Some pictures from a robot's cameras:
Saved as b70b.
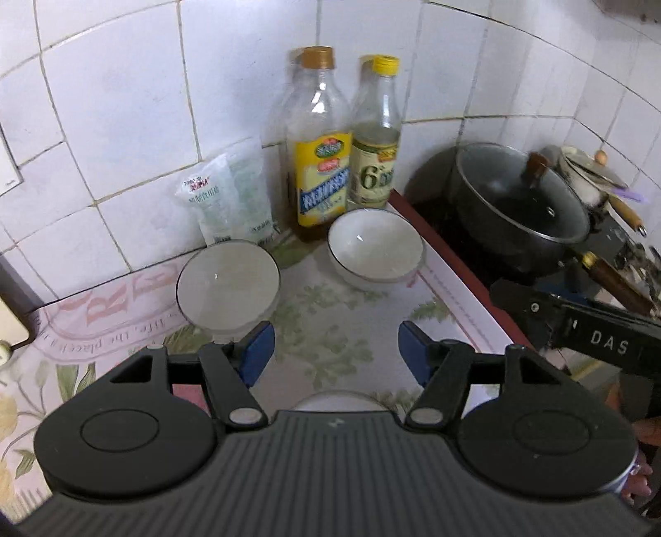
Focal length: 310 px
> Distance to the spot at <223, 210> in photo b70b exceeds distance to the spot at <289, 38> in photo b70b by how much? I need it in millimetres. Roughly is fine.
78 millimetres
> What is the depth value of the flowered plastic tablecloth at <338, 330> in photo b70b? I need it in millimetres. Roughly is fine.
353 millimetres
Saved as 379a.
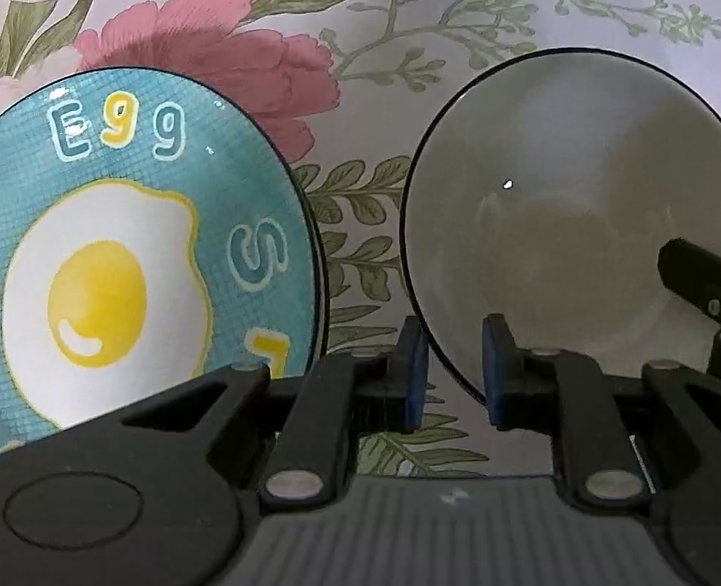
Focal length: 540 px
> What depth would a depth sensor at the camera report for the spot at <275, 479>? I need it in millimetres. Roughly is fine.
69 millimetres
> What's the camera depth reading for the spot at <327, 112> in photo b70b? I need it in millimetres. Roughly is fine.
322 millimetres
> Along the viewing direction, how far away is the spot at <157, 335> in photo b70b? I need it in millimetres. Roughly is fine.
326 millimetres
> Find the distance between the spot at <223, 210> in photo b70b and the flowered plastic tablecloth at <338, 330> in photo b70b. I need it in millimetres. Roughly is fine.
195 millimetres
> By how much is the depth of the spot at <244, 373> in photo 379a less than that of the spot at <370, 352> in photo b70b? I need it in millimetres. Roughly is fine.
240 millimetres
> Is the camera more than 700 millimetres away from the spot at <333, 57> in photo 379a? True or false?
false
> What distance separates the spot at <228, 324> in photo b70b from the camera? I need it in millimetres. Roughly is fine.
300 millimetres
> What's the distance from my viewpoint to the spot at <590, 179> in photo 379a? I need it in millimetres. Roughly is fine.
172 millimetres
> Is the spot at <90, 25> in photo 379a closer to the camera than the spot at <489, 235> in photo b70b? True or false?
true
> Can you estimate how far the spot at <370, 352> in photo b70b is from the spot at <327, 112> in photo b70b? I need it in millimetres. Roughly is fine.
273 millimetres
